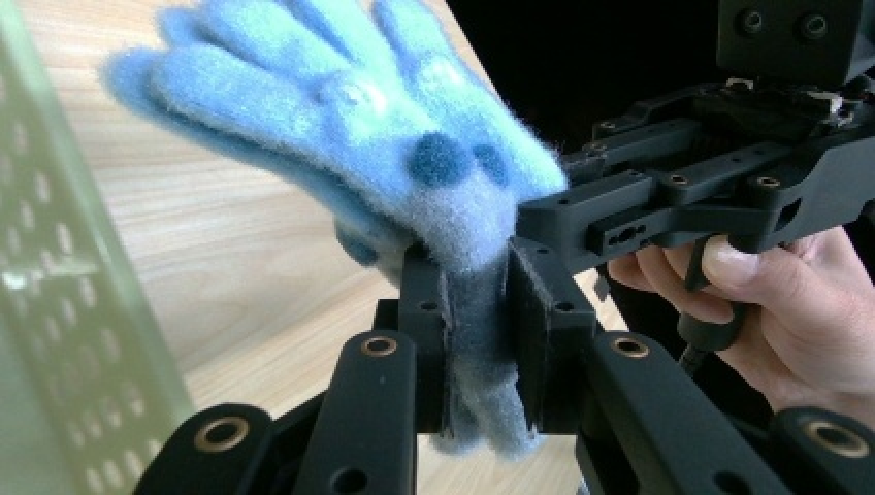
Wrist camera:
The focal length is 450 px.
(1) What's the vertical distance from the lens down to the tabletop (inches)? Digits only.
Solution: 8.0
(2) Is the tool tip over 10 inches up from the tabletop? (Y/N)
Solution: N
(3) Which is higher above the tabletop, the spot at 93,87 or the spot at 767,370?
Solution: spot at 767,370
